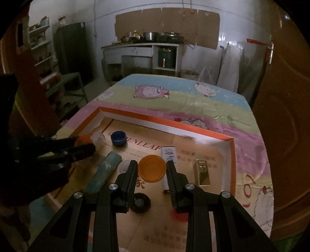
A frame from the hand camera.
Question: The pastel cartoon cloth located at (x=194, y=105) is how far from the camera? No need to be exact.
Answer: Measured from the camera, the pastel cartoon cloth located at (x=194, y=105) is 31 centimetres away.

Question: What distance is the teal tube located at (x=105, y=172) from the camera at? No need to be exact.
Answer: Along the camera's viewing axis, the teal tube located at (x=105, y=172) is 17 centimetres out.

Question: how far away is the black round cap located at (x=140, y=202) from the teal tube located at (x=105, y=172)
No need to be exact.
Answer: The distance from the teal tube located at (x=105, y=172) to the black round cap located at (x=140, y=202) is 7 centimetres.

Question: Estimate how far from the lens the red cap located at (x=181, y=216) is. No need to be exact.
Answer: In this image, the depth of the red cap located at (x=181, y=216) is roughly 13 centimetres.

